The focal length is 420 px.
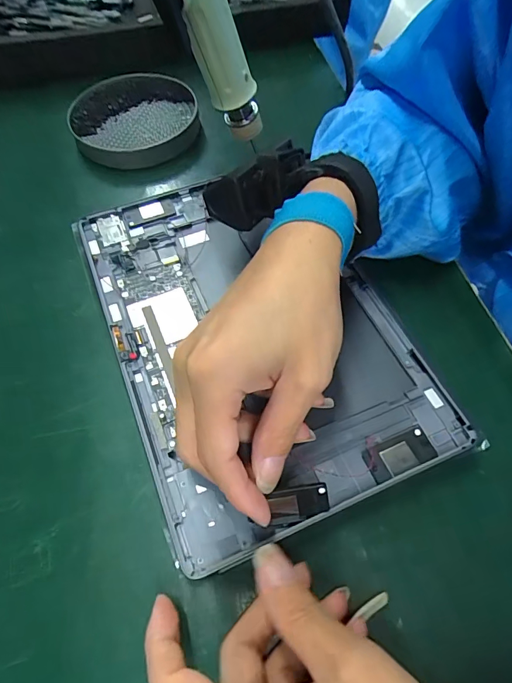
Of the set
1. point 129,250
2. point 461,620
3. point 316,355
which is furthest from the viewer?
point 129,250

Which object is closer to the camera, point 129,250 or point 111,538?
point 111,538

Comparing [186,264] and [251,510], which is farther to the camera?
[186,264]

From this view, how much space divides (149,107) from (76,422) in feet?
0.999

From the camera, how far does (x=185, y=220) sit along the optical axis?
1.031 feet

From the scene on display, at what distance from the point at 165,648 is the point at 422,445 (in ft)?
0.499

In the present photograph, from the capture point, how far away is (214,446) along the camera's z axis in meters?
0.171

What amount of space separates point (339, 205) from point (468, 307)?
0.147 meters

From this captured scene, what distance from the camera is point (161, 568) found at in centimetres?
21.3

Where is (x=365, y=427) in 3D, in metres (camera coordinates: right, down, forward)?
(0.061, 0.048, 0.232)

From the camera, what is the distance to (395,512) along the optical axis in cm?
22.4

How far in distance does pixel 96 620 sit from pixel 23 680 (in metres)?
0.036

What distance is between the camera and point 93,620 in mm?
203

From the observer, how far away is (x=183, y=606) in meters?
0.204

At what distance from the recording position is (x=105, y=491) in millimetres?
230

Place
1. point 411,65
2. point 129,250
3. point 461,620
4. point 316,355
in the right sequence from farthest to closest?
1. point 129,250
2. point 411,65
3. point 461,620
4. point 316,355

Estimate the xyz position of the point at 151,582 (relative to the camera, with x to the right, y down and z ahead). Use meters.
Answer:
(-0.053, 0.122, 0.211)

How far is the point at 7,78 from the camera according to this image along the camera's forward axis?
0.434 meters

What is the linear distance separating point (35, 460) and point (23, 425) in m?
0.024

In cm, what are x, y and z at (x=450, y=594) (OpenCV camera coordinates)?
(9.7, 12.6, 20.7)

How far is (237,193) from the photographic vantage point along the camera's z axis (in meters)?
0.242

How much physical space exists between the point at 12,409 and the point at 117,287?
0.100 meters

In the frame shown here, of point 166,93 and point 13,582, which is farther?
point 166,93
